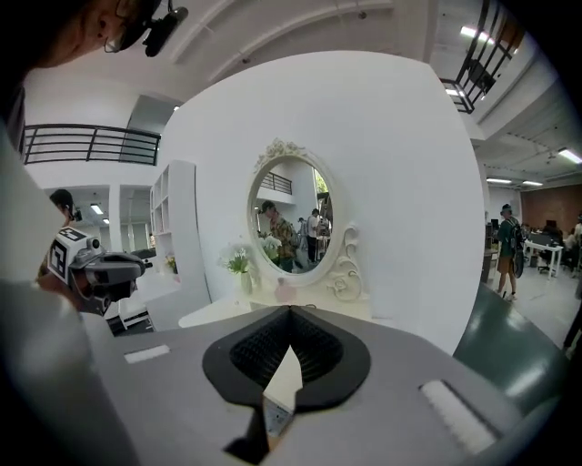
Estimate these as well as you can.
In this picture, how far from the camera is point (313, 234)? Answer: 62.4 cm
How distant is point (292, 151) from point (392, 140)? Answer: 43.7 cm
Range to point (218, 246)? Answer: 102.1 cm
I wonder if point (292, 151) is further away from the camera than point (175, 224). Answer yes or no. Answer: No
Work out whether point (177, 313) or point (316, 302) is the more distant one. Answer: Point (177, 313)
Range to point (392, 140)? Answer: 41.9 cm
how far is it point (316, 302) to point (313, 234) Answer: 30.9 cm
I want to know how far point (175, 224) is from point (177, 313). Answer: 79.6 cm
